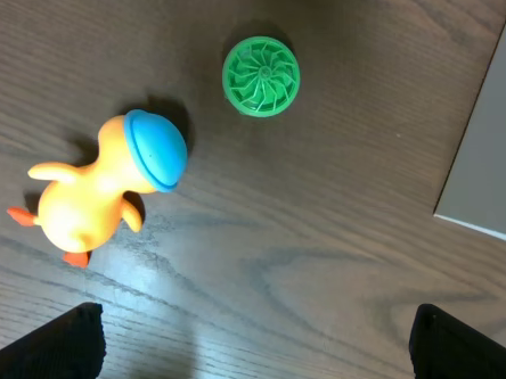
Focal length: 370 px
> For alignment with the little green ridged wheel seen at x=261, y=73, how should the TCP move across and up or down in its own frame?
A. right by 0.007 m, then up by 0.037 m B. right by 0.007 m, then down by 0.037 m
A
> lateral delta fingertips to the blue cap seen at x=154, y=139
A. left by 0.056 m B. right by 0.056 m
A
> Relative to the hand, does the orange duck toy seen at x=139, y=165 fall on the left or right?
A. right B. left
B
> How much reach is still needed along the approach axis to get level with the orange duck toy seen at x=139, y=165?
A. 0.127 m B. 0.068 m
A
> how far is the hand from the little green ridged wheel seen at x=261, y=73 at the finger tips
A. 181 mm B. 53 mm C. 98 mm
A
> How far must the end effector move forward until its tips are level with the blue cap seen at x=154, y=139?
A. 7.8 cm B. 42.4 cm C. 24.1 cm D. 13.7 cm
D
